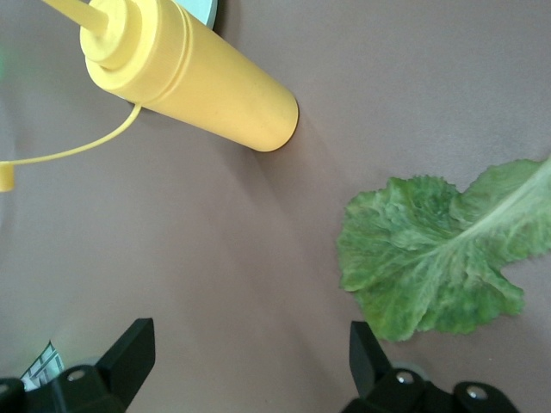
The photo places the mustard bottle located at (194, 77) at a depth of 20 cm.
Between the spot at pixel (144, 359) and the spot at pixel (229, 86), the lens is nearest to the spot at pixel (144, 359).
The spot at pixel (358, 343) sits 13 cm from the camera.
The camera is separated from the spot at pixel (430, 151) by 25 cm.
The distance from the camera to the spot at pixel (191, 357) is 35 cm.
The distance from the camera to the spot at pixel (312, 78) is 30 cm.
